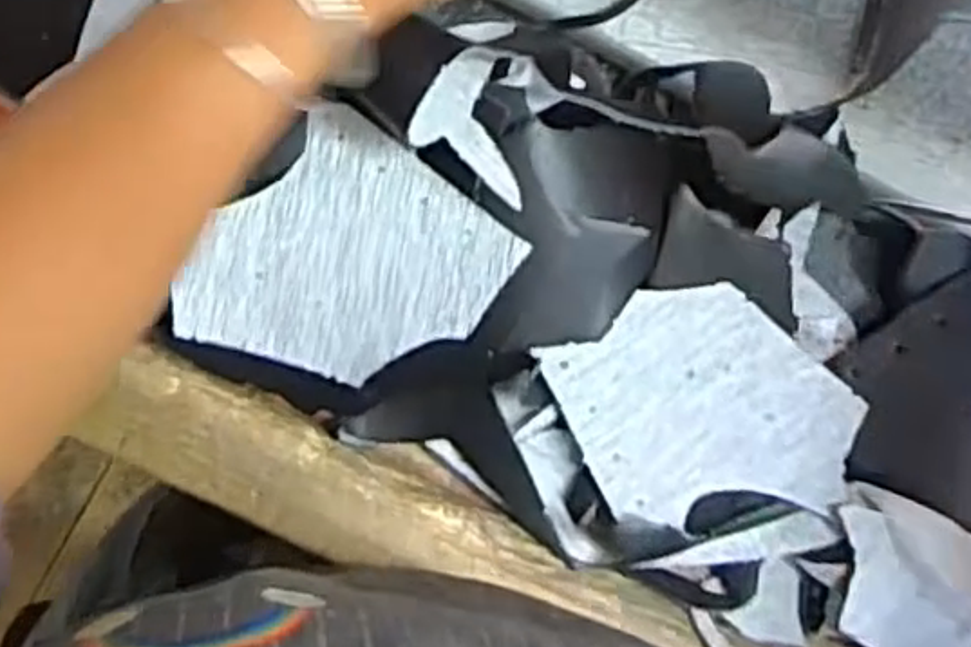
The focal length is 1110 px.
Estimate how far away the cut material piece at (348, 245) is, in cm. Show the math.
Opposite edges: (358, 117), (180, 341)
Physical size ≈ 11.4 cm
Size in pixels = √((358 − 180)² + (341 − 117)²) = 286 px
Depth = focal length × physical size ÷ size in pixels = 1110 × 11.4 ÷ 286 = 44.2 cm
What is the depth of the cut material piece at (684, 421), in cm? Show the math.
Opposite edges: (559, 406), (865, 406)
Physical size ≈ 12.7 cm
Size in pixels = 865 − 559 = 306 px
Depth = focal length × physical size ÷ size in pixels = 1110 × 12.7 ÷ 306 = 46.1 cm
